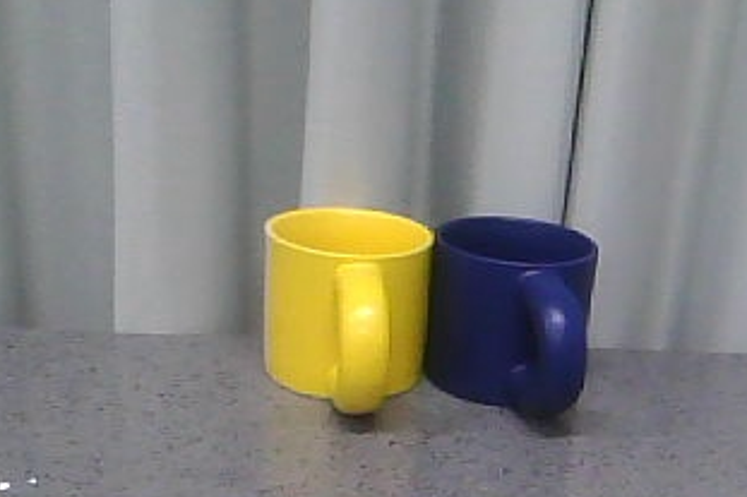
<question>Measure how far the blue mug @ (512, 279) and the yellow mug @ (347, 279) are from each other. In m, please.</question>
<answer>around 0.083 metres</answer>
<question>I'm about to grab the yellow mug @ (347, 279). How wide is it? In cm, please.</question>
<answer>around 8.3 centimetres</answer>
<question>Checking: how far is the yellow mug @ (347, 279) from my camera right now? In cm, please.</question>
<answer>around 57.3 centimetres</answer>
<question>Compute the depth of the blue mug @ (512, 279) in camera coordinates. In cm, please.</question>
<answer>around 58.9 centimetres</answer>
